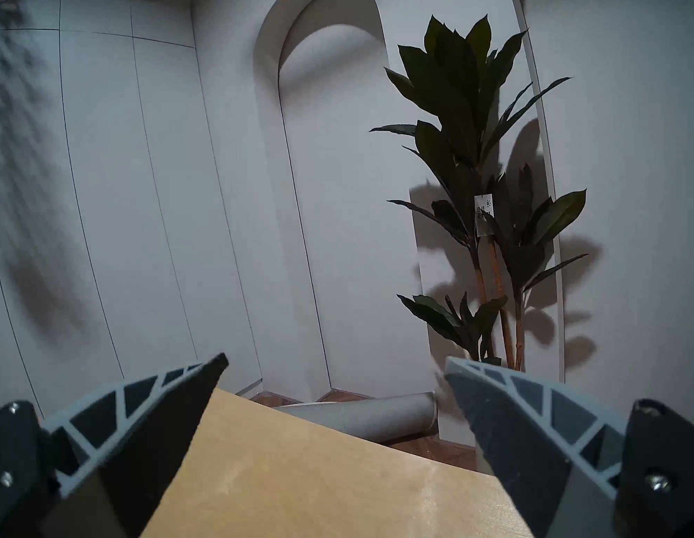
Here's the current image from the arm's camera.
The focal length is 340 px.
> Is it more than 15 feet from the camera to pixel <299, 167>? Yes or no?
no
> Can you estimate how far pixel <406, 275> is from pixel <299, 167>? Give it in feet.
2.8
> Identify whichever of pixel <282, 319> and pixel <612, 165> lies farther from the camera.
pixel <282, 319>
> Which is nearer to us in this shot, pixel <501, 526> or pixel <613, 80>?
pixel <501, 526>
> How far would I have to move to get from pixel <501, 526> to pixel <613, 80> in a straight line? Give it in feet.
4.5
